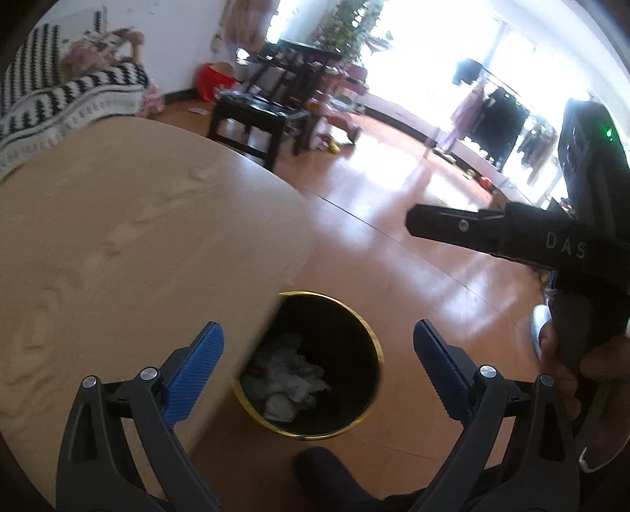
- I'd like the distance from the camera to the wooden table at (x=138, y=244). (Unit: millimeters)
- That's 166mm.
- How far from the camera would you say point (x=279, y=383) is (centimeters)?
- The depth is 46.4cm.
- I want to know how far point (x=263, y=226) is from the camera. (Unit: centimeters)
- That's 22.5cm.
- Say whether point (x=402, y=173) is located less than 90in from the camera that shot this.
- Yes.
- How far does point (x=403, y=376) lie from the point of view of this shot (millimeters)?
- It's about 632mm away.
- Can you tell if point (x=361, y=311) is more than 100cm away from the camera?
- No.
